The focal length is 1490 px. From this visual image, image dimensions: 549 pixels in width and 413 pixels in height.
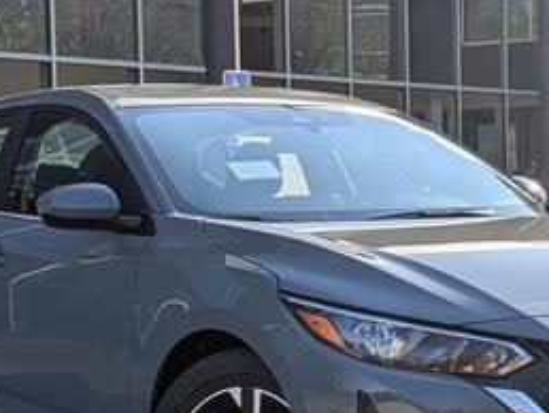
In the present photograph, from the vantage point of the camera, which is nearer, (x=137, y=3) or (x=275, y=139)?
(x=275, y=139)

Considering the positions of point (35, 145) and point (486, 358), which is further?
point (35, 145)

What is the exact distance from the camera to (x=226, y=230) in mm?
4945

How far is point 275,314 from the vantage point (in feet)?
15.0

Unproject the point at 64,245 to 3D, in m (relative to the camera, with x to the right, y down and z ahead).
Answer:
(-0.78, 0.15, 5.57)

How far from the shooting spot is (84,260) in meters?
5.44

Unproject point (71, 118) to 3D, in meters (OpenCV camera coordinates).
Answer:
(-0.81, -0.35, 5.94)

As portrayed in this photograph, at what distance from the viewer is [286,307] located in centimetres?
457

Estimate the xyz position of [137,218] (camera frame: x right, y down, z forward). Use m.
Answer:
(-0.48, 0.04, 5.23)

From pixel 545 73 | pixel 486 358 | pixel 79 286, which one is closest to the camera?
pixel 486 358

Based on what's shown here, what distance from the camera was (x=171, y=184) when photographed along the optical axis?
5329mm

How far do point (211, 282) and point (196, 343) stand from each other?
249mm

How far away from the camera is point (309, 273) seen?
459cm

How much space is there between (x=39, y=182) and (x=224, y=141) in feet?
2.75

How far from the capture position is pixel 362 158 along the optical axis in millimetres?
5833

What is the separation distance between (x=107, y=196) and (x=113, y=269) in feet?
0.87

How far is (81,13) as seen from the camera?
18.5m

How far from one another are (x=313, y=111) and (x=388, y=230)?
3.79 feet

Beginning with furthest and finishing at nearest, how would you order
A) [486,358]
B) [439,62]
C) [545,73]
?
[439,62] > [545,73] > [486,358]

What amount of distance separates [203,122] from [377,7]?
17.9m

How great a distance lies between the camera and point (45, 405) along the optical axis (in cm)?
559

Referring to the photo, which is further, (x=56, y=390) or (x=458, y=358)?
(x=56, y=390)

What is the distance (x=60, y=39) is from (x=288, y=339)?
14160 millimetres
